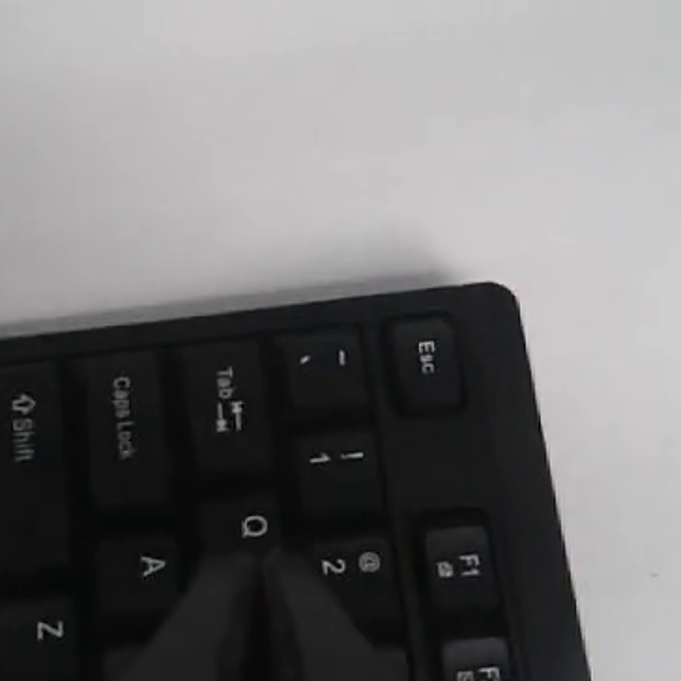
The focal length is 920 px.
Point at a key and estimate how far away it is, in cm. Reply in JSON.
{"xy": [19, 397], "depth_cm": 17.4}
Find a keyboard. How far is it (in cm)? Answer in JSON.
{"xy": [15, 500], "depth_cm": 16.9}
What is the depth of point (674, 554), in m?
0.183
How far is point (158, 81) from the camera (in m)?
0.209
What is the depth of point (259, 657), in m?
0.100
